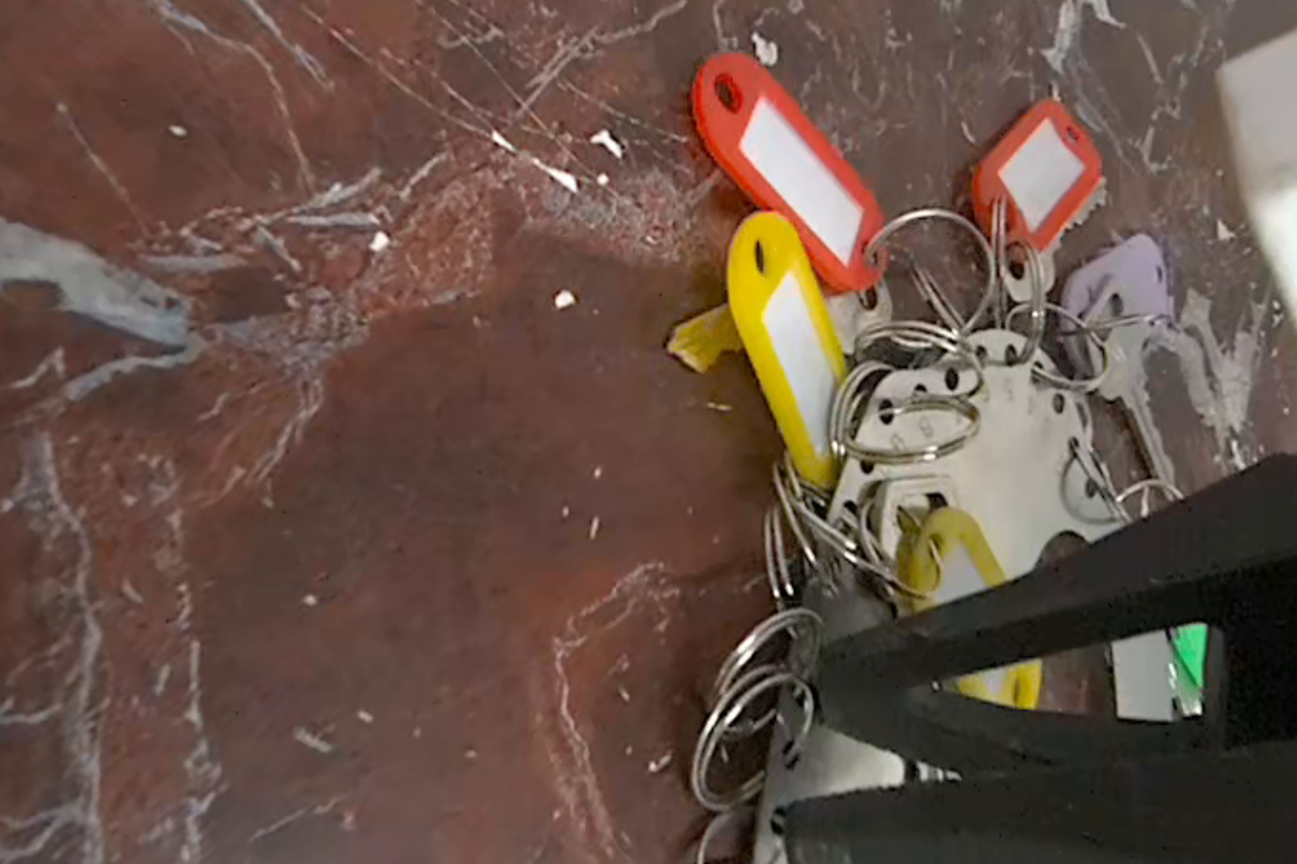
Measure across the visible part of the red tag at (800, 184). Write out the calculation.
True size ≈ 4.7 cm
Edge pixels: (702, 67), (876, 274)
Size in pixels = √((876 − 702)² + (274 − 67)²) = 270 px
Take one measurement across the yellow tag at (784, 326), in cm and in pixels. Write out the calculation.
True size ≈ 4.2 cm
Edge pixels: (745, 222), (837, 468)
Size in pixels = √((837 − 745)² + (468 − 222)²) = 263 px
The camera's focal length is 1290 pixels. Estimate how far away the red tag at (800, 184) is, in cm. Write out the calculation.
Depth = focal length × true size / size in pixels = 1290 × 4.7 / 270 = 22.5 cm
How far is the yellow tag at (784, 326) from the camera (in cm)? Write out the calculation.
Depth = focal length × true size / size in pixels = 1290 × 4.2 / 263 = 20.6 cm
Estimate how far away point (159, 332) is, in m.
0.15
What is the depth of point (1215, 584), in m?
0.18
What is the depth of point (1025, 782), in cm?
16.6
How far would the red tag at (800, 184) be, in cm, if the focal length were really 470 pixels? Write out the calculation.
Depth = focal length × true size / size in pixels = 470 × 4.7 / 270 = 8.2 cm
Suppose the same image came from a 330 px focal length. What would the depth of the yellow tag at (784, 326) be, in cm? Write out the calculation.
Depth = focal length × true size / size in pixels = 330 × 4.2 / 263 = 5.3 cm
